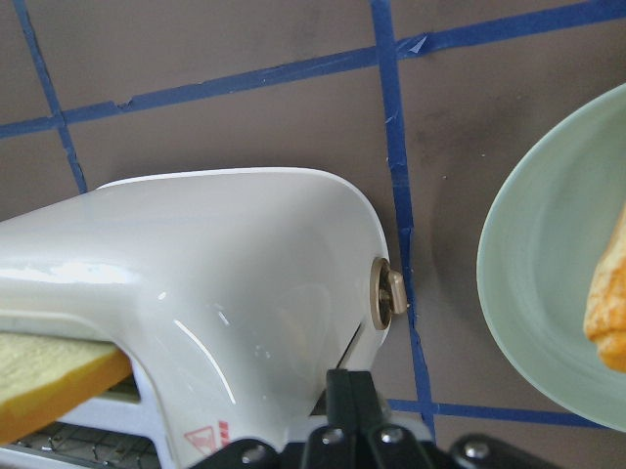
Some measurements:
the small knob located at column 386, row 299 distance from viewpoint	24.2 cm.
Euclidean distance the small knob located at column 386, row 299 to the surface at column 368, row 323	2.2 cm.
d(the surface at column 415, row 398, the surface at column 365, row 441)	22.3 cm.
distance from camera to the surface at column 179, row 168	31.6 cm.
the surface at column 46, row 365 camera depth	15.2 cm.
closest between the surface at column 415, row 398 and the surface at column 365, row 441	The surface at column 365, row 441.
distance camera to the surface at column 368, row 323	22.6 cm.
farther from camera (the surface at column 110, row 394 vs the surface at column 544, row 403)	The surface at column 544, row 403.
